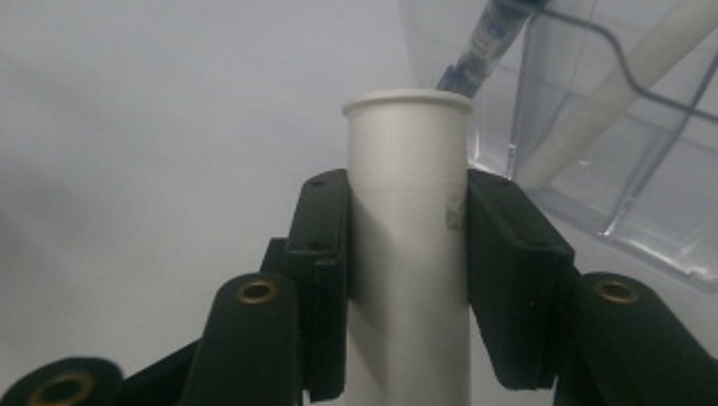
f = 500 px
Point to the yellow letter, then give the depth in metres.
Not in view.
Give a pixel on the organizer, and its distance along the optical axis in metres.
x=668, y=181, 0.140 meters
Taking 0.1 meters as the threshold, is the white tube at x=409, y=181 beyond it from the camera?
No.
